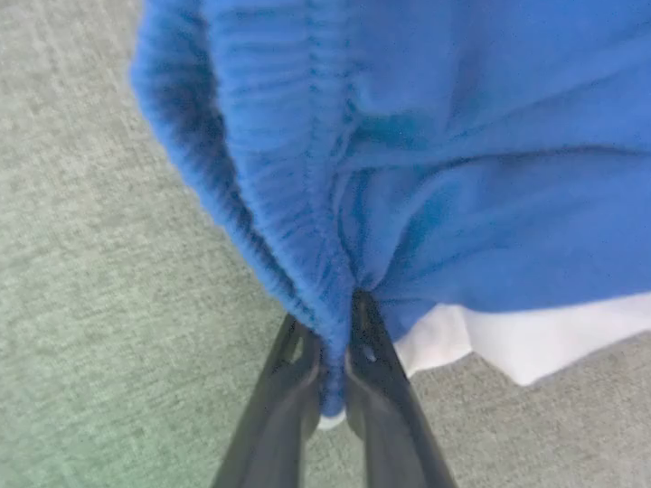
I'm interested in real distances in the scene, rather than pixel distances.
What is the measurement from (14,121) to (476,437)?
0.113m

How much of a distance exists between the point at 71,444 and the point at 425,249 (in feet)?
0.257

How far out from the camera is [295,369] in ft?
0.246

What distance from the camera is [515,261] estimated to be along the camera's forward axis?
89mm

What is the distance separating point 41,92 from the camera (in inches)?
3.28

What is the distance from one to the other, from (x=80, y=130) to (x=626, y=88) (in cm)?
10.7

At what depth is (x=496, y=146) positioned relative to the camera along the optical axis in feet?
0.282

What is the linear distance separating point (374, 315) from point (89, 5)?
3.09 inches

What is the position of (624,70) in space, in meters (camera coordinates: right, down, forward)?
(0.061, -0.036, 0.087)

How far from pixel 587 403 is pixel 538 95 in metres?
0.071

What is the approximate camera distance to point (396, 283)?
9.0 cm

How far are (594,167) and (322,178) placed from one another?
57 millimetres

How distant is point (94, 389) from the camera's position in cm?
8.7

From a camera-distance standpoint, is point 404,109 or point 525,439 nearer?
point 404,109

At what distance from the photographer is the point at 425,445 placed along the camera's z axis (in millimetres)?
62

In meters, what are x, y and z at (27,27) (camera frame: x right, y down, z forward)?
(-0.055, -0.040, 0.083)

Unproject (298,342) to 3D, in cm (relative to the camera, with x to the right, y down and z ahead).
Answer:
(-0.5, 1.8, 8.1)

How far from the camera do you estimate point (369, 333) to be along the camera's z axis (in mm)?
82

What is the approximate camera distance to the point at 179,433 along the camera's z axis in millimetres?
90
